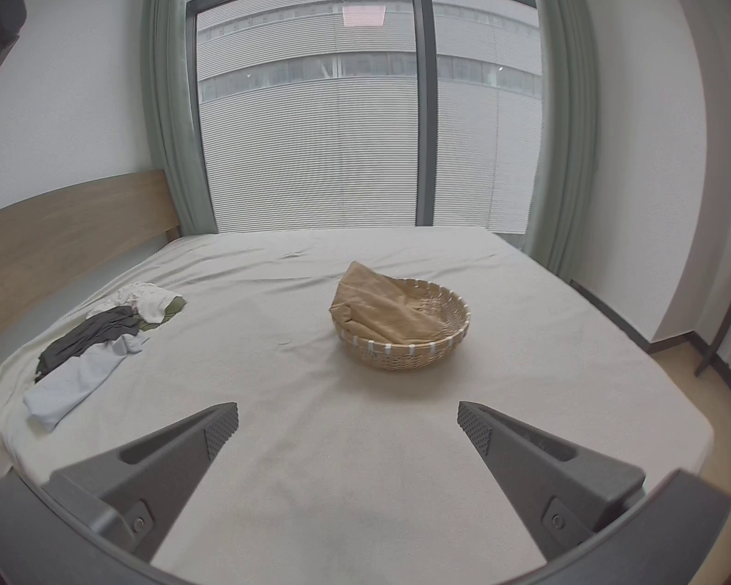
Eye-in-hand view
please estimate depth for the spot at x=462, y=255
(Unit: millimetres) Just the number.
950

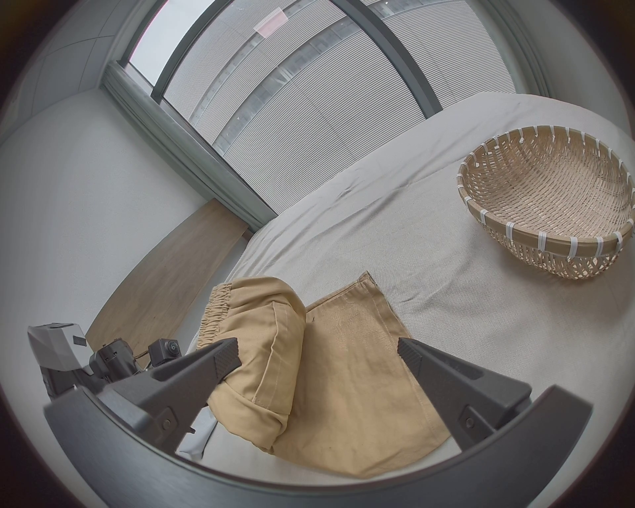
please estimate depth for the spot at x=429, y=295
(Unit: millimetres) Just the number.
193

